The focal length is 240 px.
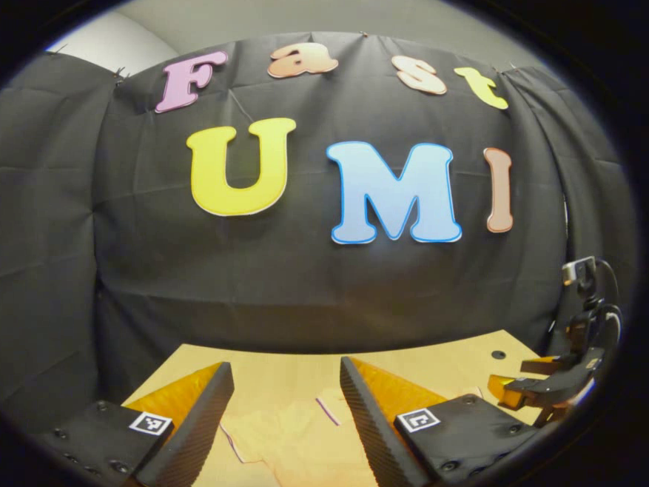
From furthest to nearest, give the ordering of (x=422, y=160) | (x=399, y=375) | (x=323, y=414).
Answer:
(x=422, y=160) > (x=399, y=375) > (x=323, y=414)

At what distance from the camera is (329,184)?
2.230ft

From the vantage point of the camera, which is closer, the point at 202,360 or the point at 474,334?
the point at 202,360

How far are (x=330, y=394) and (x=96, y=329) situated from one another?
0.93m

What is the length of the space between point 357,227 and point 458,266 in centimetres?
38.1

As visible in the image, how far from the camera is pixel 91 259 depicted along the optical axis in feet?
1.93

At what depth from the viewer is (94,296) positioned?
575mm

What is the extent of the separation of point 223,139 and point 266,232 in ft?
1.25

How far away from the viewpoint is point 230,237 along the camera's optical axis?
2.128 feet

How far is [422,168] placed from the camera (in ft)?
2.23

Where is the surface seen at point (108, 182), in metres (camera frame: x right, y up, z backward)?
(-0.822, 0.296, -0.605)

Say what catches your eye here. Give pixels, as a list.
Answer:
- shirt [308, 442]

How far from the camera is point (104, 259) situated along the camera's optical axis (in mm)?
603

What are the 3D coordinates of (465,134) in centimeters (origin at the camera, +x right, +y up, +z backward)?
(55.8, 46.9, -69.1)

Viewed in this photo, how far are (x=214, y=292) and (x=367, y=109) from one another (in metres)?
0.85

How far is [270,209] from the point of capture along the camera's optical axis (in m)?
0.66

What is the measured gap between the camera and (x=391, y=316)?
681 millimetres
